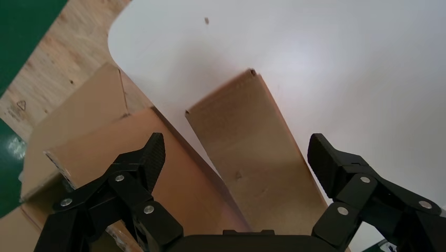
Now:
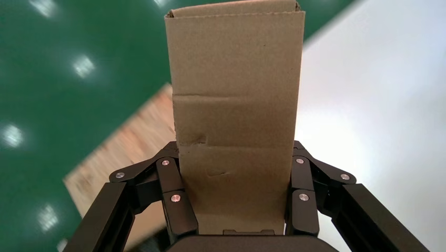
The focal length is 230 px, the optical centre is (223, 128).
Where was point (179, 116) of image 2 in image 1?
moved
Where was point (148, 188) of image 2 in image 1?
on the gripper
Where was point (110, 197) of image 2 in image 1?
on the gripper
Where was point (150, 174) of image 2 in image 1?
on the gripper
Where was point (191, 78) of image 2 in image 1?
moved
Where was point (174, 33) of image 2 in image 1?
moved
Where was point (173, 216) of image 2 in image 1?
on the gripper
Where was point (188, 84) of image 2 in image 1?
moved
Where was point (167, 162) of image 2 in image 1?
on the gripper
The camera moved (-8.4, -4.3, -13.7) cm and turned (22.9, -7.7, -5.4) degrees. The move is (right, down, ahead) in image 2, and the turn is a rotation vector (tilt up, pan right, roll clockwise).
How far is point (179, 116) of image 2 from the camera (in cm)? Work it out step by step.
In image 1: it moved, so can't triangulate
Estimated depth ≈ 10.3 cm
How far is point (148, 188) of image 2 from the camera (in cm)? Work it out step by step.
In image 1: it moves with the camera, so can't triangulate
Estimated depth ≈ 11.4 cm
